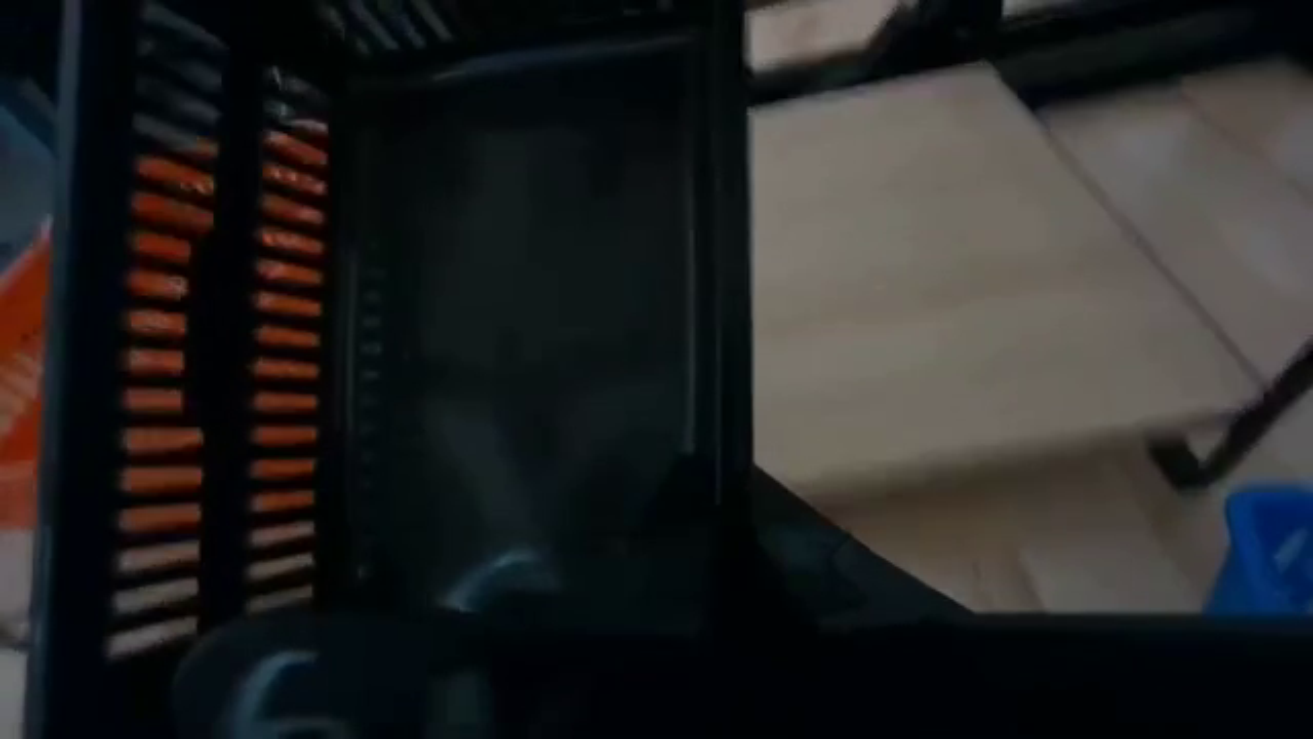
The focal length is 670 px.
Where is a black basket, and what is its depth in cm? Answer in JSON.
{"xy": [399, 360], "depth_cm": 15.8}
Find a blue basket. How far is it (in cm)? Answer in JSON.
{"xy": [1264, 577], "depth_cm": 14.4}
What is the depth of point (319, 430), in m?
0.154
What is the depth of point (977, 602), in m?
0.203
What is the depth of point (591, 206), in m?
0.153
